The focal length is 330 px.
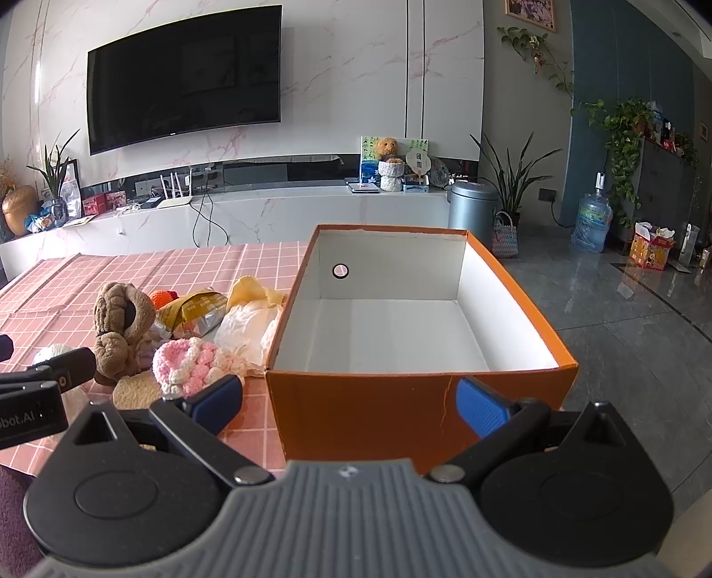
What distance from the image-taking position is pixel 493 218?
4.963ft

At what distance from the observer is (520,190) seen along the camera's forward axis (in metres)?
1.729

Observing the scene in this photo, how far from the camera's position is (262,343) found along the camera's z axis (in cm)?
35.9

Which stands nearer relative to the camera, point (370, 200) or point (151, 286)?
point (151, 286)

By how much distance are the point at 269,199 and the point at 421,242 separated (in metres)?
1.291

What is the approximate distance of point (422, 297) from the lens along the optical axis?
0.485 metres

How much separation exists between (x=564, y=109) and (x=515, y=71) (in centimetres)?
46.1

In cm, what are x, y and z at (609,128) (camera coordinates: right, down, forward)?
(184.9, -122.2, 161.6)

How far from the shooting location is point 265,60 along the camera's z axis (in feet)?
4.341

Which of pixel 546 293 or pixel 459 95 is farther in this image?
pixel 459 95

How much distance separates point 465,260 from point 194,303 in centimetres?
36.6

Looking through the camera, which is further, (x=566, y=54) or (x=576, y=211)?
(x=576, y=211)

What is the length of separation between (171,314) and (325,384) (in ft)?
0.923

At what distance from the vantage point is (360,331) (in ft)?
1.376

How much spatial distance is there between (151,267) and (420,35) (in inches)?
71.32

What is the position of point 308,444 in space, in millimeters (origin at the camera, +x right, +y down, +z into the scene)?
(-31, 104, 221)

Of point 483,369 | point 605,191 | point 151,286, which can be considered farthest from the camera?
point 605,191

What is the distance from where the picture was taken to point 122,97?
4.135ft

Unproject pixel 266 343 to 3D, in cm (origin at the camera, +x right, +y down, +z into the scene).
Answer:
(-9.3, 4.8, 35.5)

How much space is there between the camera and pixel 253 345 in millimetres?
356

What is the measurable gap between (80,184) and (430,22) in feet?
7.752

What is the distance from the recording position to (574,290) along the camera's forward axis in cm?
140.5

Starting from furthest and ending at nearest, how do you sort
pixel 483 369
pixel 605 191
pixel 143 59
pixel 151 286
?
pixel 605 191
pixel 143 59
pixel 151 286
pixel 483 369
